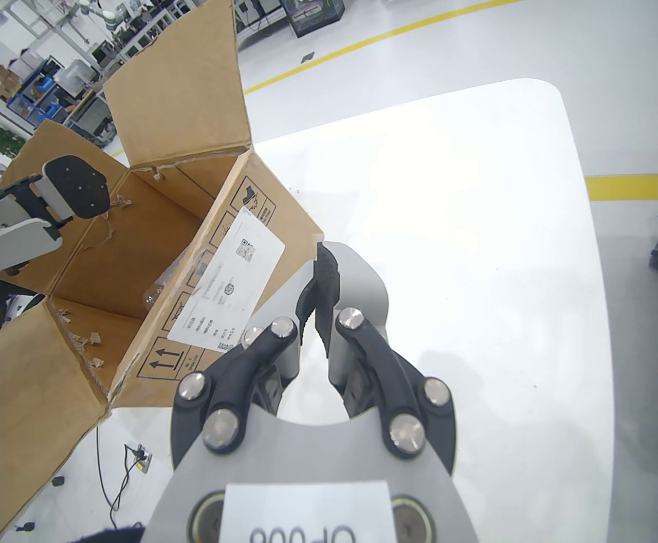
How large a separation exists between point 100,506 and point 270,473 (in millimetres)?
1865

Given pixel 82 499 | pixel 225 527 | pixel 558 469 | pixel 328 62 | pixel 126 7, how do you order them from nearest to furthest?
pixel 225 527 < pixel 558 469 < pixel 82 499 < pixel 328 62 < pixel 126 7

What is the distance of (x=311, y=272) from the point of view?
0.387ft

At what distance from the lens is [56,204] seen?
211 mm

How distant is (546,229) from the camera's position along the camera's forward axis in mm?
224

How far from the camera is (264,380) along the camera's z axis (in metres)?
0.077

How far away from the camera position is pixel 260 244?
254 millimetres

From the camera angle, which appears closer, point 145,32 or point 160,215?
point 160,215

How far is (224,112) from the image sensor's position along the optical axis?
9.51 inches

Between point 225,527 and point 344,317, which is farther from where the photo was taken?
point 344,317

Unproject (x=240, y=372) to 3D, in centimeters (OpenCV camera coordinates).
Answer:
(-2.3, 3.2, 7.2)

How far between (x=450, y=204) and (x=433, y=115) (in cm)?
16.6

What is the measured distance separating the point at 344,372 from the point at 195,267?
0.522ft

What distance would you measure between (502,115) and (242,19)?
3595mm

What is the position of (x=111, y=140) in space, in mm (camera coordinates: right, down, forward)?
(-3637, -2148, 4141)

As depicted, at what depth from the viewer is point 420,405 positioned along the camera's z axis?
6.7 cm

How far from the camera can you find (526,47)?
1.070m

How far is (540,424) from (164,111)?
0.482 meters

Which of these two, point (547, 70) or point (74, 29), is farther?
point (74, 29)

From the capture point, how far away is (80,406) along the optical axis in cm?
16.7

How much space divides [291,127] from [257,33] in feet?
7.797

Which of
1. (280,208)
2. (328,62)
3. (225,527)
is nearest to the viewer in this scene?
(225,527)

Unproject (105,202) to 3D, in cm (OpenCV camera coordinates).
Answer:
(-21.4, -6.0, 23.9)
